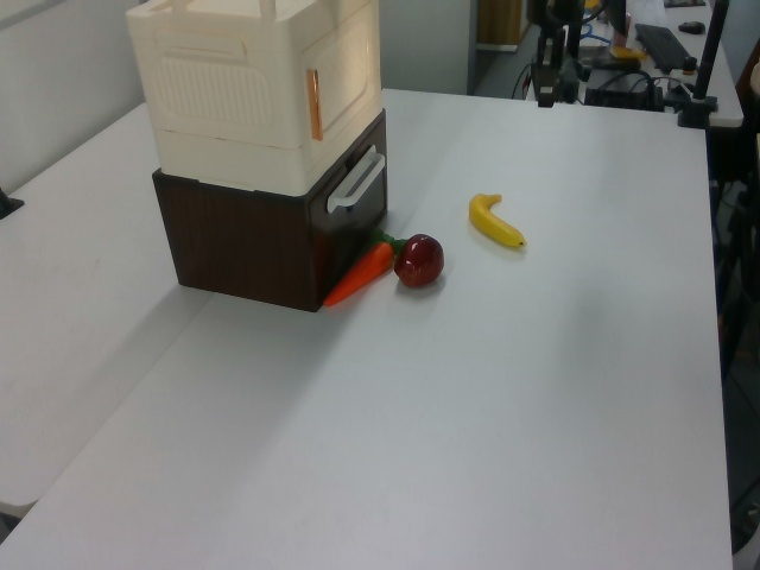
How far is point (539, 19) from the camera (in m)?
0.96
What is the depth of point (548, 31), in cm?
96.5
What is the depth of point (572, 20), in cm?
95.8
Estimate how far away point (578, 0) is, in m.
0.94
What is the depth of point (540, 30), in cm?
101.4
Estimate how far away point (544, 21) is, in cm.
95.9
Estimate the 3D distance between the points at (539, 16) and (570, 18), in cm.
4.0
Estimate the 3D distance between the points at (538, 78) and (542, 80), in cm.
1.1
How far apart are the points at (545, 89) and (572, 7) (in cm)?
12.7
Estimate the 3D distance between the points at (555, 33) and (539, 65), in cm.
4.5
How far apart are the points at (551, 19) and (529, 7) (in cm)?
3.8
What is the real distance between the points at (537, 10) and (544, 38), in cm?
3.8
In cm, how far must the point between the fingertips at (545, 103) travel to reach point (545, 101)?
1.7
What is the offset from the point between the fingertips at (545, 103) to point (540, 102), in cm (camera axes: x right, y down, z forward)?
-1.0, 0.2, -1.4
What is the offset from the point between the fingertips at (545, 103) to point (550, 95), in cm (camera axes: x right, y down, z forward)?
0.1, -0.6, -2.6
